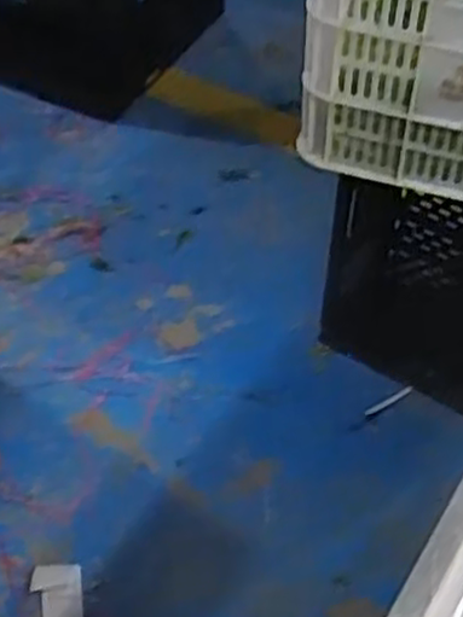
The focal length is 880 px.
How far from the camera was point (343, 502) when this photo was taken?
4.763ft

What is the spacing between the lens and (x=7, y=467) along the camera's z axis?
1.55 m

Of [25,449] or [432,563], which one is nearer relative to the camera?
[432,563]

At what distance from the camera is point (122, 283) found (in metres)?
1.84

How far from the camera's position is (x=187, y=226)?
1950 millimetres

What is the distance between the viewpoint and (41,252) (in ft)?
6.32

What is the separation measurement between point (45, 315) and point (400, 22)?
105.2 cm

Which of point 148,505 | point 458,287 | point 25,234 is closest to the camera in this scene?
point 148,505

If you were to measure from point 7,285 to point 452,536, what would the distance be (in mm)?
1514

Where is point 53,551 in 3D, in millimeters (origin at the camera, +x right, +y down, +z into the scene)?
(-298, 407, 1447)

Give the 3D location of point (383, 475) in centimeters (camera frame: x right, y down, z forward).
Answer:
(26.4, 28.8, 149.4)

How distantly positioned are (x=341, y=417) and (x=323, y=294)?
0.28m

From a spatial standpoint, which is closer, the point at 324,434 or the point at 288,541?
the point at 288,541

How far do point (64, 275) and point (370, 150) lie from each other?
925 mm

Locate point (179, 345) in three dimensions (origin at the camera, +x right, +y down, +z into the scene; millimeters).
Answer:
(-102, 77, 1750)

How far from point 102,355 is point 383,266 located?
573 mm

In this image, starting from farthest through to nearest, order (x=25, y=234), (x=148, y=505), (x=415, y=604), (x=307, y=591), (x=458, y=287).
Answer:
(x=25, y=234) → (x=458, y=287) → (x=148, y=505) → (x=307, y=591) → (x=415, y=604)

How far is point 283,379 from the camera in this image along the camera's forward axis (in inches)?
66.14

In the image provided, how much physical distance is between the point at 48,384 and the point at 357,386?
58.0 cm

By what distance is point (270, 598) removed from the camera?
1357mm

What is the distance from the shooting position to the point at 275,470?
153.0 cm

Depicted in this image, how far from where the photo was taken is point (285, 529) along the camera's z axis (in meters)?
1.42

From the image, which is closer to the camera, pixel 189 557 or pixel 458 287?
pixel 189 557
